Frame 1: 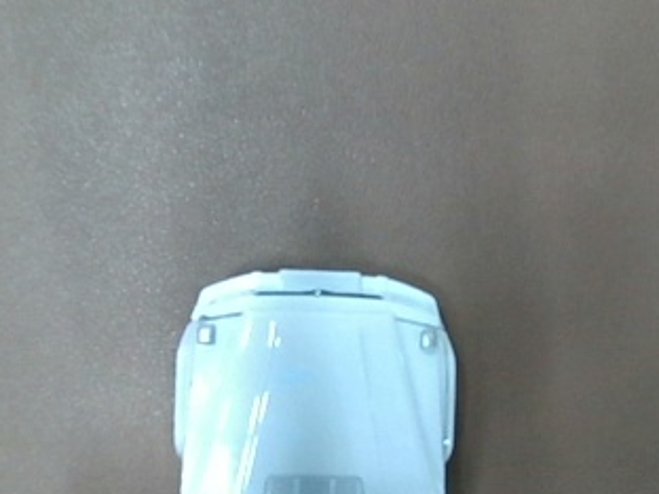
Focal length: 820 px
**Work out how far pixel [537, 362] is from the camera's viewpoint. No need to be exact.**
Close to 0.17 metres.

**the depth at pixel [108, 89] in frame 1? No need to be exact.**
It's roughly 0.17 metres from the lens.

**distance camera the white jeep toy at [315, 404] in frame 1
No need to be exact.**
Roughly 0.14 metres from the viewpoint.

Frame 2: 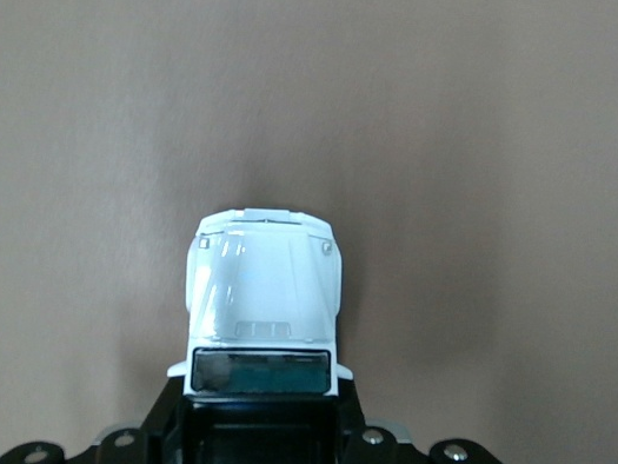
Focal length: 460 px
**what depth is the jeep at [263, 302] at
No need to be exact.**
0.14 metres or so.

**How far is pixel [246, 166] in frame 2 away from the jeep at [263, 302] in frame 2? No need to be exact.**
About 0.05 metres.

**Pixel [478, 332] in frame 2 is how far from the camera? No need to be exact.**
It's 0.18 metres away.

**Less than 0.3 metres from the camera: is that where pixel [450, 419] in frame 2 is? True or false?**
true

